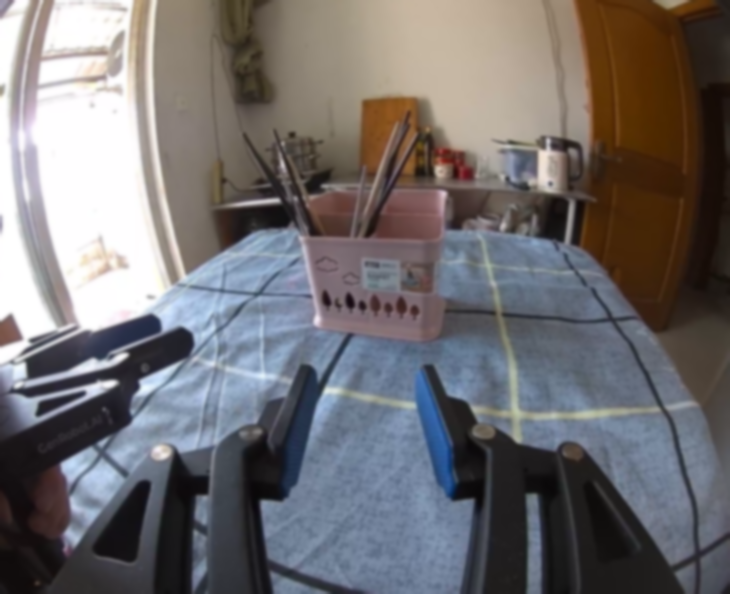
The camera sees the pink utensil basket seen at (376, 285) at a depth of 30.7cm.
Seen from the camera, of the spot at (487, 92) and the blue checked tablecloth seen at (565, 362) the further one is the spot at (487, 92).
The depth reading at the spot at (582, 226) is 115.4cm.
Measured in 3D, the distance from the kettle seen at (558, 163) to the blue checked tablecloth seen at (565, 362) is 110.1cm.
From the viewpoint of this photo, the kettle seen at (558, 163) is 96.7cm away.
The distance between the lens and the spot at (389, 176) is 25.9cm.
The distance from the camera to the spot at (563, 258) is 47.7cm.
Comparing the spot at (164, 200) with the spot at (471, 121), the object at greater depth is the spot at (471, 121).
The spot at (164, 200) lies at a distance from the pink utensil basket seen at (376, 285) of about 135.2cm.
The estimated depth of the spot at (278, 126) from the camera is 162.2cm.
